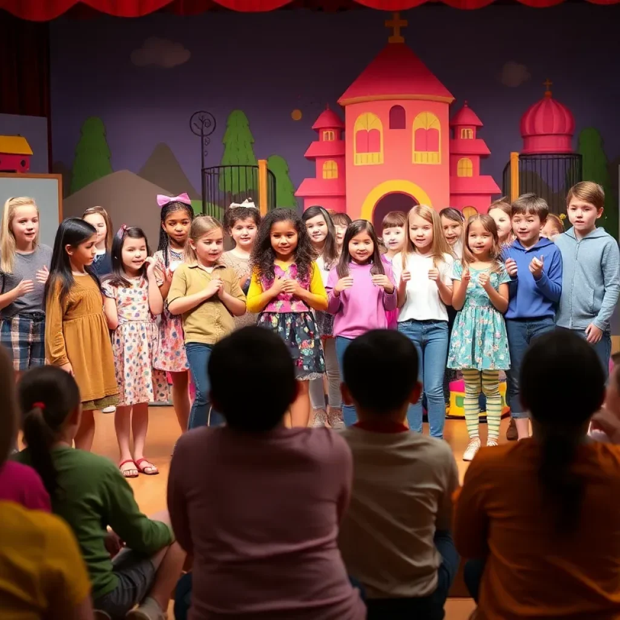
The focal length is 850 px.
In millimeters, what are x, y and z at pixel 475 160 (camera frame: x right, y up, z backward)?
(1587, 1436, -8148)

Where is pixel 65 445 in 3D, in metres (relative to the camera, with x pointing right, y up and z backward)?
(-0.61, -0.34, -2.11)

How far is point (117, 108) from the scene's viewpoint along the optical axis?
8.53 metres

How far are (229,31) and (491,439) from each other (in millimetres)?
5441

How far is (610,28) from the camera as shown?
26.7 ft

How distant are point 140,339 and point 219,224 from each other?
2.32 ft

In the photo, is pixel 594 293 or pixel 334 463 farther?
pixel 594 293

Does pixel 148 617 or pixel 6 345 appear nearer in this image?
pixel 148 617

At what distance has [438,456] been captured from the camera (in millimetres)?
1944

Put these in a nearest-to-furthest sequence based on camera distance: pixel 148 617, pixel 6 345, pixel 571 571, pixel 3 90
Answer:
1. pixel 571 571
2. pixel 148 617
3. pixel 6 345
4. pixel 3 90

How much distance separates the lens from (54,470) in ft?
6.56

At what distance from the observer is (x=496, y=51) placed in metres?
8.23

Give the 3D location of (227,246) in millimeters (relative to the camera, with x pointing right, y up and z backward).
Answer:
(-784, 605, -8125)

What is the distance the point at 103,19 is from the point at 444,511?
7.64 meters

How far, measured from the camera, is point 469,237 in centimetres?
452

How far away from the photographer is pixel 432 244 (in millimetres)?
4645

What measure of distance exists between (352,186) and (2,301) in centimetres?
450

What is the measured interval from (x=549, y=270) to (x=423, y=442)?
2719mm

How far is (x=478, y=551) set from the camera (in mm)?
1855

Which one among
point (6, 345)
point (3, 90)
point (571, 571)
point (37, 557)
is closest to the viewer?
point (37, 557)

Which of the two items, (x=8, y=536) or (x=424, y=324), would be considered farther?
(x=424, y=324)

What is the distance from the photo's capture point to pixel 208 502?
1705 mm

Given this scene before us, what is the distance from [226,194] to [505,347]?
4662 mm
